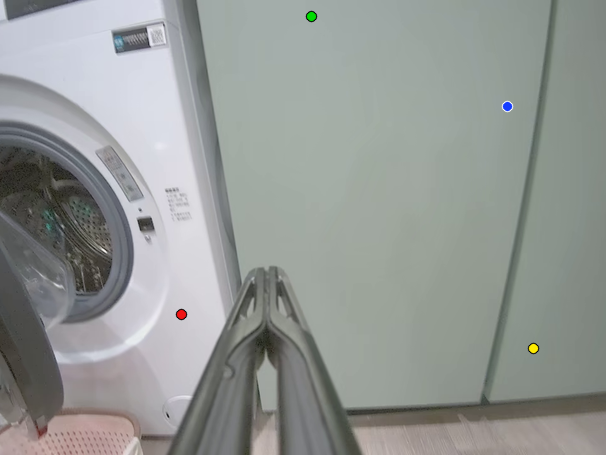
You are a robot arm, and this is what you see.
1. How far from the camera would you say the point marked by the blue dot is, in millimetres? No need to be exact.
432
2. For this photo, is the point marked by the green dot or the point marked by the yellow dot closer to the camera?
point marked by the green dot
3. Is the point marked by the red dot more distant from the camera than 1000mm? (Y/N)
N.
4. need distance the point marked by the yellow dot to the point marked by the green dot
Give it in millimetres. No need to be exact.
632
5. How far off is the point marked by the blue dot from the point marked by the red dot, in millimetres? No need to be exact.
555
